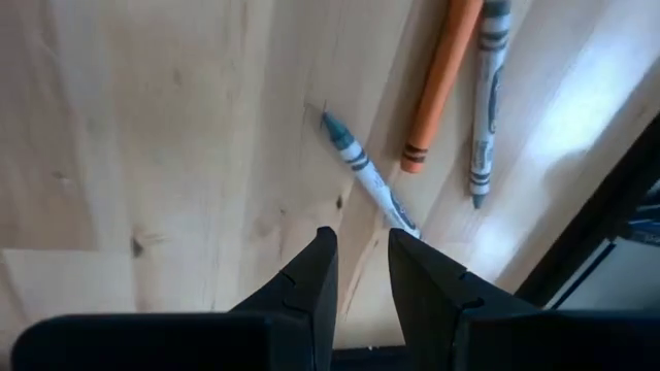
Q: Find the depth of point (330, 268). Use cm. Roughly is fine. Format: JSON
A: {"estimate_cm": 8}
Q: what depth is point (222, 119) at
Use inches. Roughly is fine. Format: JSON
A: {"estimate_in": 5}
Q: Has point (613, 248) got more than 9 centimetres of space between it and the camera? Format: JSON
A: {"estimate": true}
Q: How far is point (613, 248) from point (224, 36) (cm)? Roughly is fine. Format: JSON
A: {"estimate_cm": 22}
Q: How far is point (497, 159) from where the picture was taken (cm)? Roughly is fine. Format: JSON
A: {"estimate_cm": 16}
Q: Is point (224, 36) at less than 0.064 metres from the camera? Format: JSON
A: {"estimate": false}
